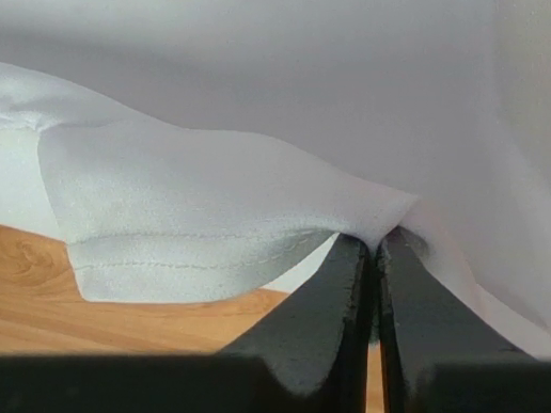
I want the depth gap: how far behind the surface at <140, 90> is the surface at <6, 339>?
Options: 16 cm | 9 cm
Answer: 9 cm
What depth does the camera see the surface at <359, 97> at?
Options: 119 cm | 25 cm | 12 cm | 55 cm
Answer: 25 cm
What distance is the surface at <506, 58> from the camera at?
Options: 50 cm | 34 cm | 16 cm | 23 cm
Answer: 23 cm
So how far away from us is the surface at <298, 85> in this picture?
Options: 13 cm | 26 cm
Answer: 26 cm
